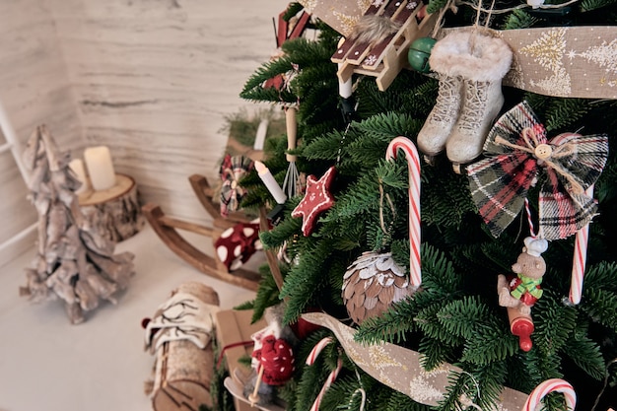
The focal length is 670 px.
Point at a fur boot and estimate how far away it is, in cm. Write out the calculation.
Pixel: (476, 91)
Edges: (467, 162), (484, 34)
Size in the image = √((484 − 467)² + (162 − 34)²) = 129 px
Actual size ≈ 11.9 cm
Distance from the camera = focal length × actual size ÷ size in the image = 670 × 11.9 ÷ 129 = 61.8 cm
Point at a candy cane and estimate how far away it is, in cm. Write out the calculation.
Pixel: (413, 202)
Edges: (405, 137), (419, 285)
Size in the image = √((419 − 405)² + (285 − 137)²) = 149 px
Actual size ≈ 14.5 cm
Distance from the camera = focal length × actual size ÷ size in the image = 670 × 14.5 ÷ 149 = 65.2 cm
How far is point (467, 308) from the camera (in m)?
0.667
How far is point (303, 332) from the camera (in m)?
1.029
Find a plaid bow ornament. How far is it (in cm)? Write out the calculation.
Pixel: (523, 171)
Edges: (468, 166), (593, 182)
Size in the image = √((593 − 468)² + (182 − 166)²) = 126 px
Actual size ≈ 11.5 cm
Distance from the camera = focal length × actual size ÷ size in the image = 670 × 11.5 ÷ 126 = 61.2 cm
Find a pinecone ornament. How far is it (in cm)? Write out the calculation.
Pixel: (374, 285)
Edges: (347, 309), (397, 264)
Size in the image = √((397 − 347)² + (309 − 264)²) = 67 px
Actual size ≈ 7.2 cm
Distance from the camera = focal length × actual size ÷ size in the image = 670 × 7.2 ÷ 67 = 72.0 cm
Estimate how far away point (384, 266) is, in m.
0.713
